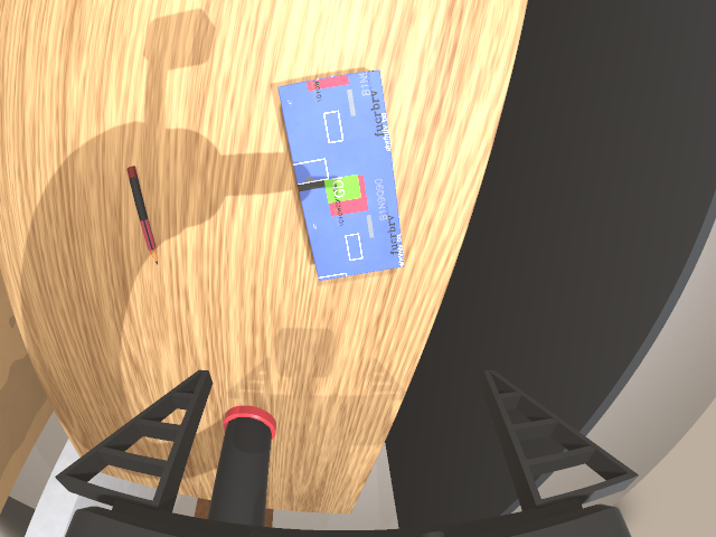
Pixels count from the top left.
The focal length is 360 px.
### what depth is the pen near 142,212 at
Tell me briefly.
From the lens, the pen near 142,212 is about 14.5 inches away.

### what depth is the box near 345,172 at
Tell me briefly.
From the lens, the box near 345,172 is about 13.1 inches away.

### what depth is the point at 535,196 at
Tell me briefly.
From the lens, the point at 535,196 is about 18.8 inches away.

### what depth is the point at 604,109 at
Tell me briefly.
From the lens, the point at 604,109 is about 13.1 inches away.

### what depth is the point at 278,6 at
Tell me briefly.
From the lens, the point at 278,6 is about 11.4 inches away.

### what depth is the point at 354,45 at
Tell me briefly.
From the lens, the point at 354,45 is about 12.5 inches away.

